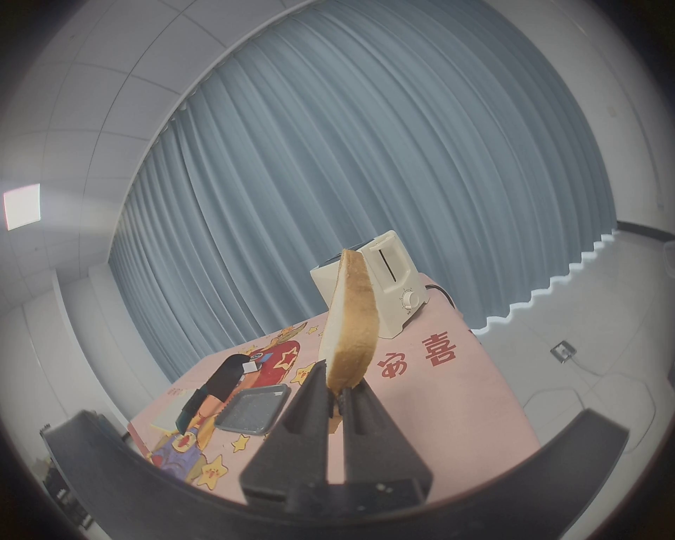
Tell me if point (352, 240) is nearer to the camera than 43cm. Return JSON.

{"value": false}

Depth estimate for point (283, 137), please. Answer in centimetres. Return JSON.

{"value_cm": 93.1}

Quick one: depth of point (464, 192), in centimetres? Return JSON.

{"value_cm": 82.8}

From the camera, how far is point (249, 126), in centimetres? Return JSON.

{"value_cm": 95.4}

